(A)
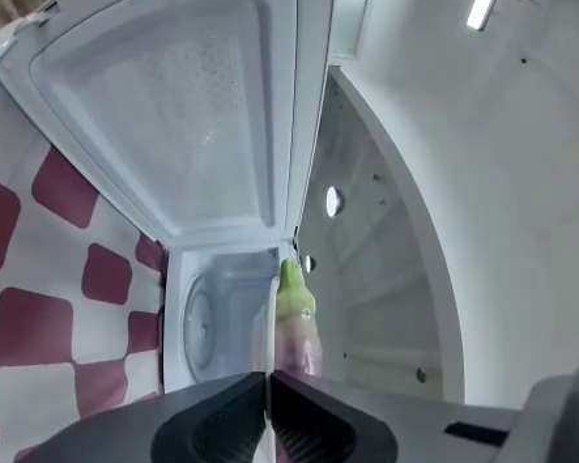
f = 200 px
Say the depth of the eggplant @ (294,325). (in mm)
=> 114
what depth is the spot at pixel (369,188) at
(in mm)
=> 4019
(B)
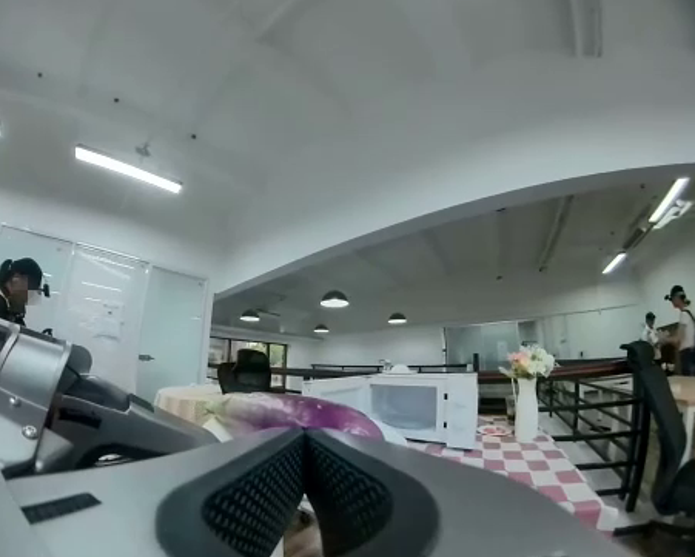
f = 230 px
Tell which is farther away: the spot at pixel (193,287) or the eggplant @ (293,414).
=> spot at pixel (193,287)
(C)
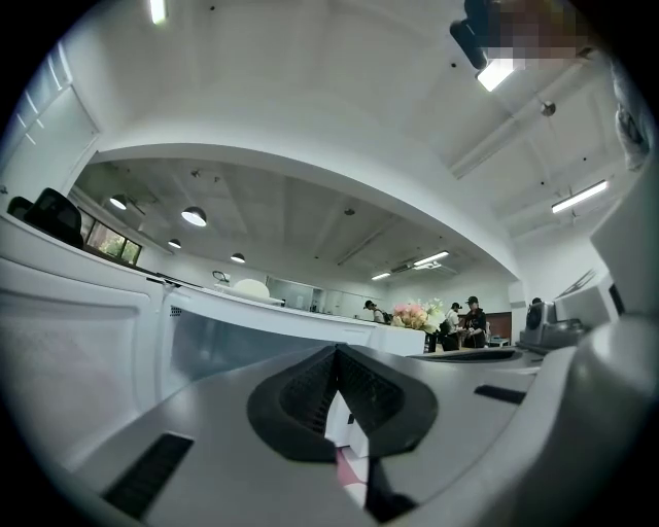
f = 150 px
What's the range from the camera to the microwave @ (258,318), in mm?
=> 200
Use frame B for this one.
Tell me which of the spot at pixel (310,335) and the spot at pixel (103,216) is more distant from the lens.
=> spot at pixel (310,335)
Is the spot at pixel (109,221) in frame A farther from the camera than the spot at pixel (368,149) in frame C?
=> no
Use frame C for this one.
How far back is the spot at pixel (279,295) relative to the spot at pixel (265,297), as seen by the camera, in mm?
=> 4333
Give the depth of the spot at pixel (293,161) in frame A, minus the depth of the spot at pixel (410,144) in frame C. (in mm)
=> -1513
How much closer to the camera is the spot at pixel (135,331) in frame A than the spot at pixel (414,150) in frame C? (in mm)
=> 1523
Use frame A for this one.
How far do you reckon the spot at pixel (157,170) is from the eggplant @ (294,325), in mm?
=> 202
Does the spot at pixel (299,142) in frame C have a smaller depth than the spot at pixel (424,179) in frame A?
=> yes
